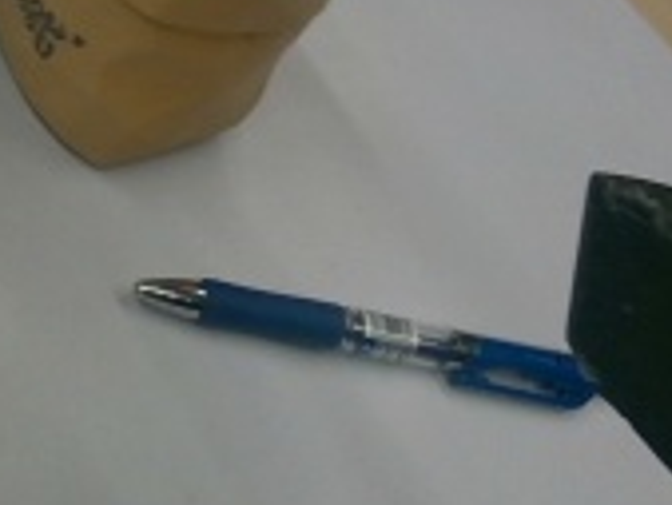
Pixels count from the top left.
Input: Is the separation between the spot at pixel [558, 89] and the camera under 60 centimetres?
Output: yes
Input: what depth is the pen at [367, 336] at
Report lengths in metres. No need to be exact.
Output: Its depth is about 0.23 metres.
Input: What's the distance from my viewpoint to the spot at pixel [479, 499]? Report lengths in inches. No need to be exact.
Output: Around 9 inches.
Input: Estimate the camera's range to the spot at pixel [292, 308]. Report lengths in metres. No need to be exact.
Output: Around 0.22 metres.
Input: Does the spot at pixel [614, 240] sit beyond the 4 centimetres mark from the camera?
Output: yes
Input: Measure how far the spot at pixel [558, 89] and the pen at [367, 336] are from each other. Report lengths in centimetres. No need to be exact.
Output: roughly 15 centimetres
